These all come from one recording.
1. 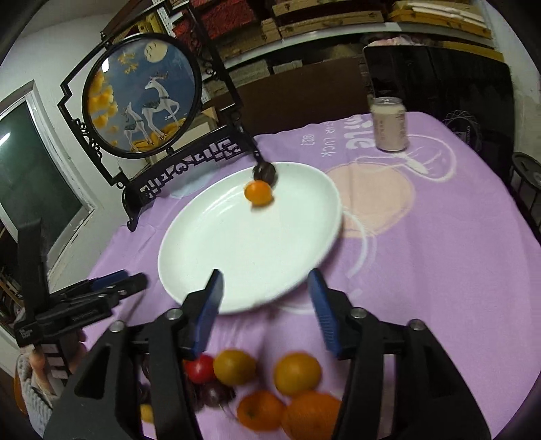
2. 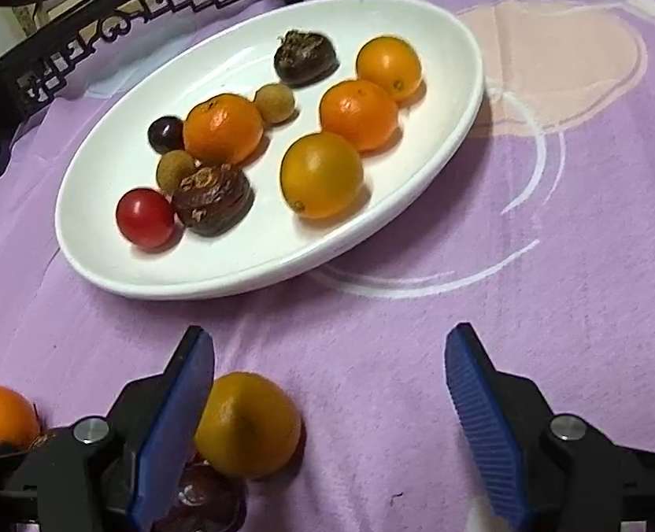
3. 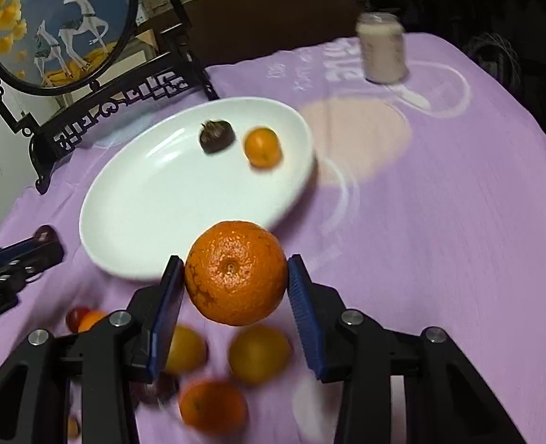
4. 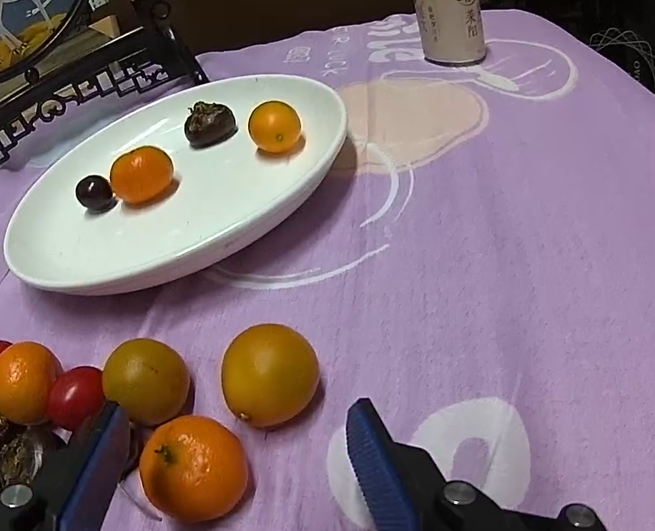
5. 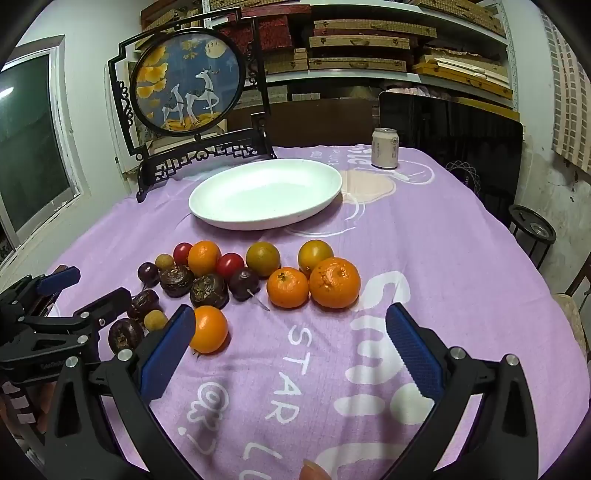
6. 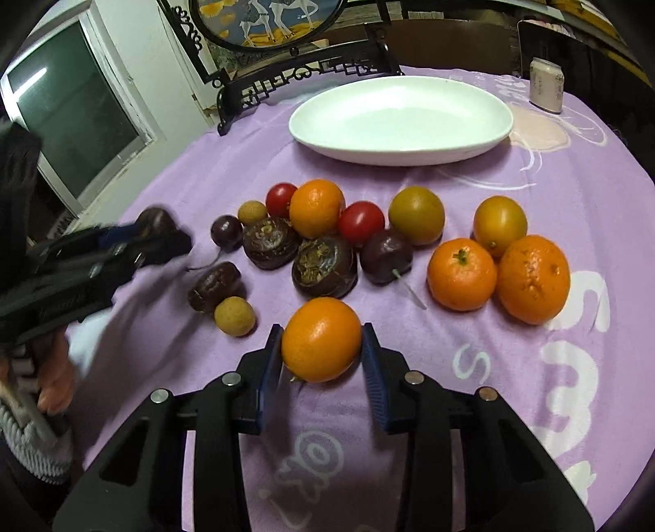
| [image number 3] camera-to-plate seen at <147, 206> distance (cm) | 29.3 |
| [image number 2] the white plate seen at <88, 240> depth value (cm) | 24.0 |
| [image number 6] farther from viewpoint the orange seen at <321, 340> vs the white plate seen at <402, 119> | white plate |
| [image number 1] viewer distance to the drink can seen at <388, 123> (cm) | 27.2 |
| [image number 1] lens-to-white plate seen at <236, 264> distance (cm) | 24.8 |
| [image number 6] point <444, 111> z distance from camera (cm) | 24.8 |
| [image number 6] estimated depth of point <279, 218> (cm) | 18.1 |
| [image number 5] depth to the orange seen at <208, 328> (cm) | 15.9 |
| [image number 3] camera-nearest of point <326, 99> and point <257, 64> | point <326, 99> |
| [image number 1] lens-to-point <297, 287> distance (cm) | 20.2 |
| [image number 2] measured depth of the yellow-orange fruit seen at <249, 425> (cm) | 14.3 |
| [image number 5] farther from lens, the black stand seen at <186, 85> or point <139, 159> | point <139, 159> |
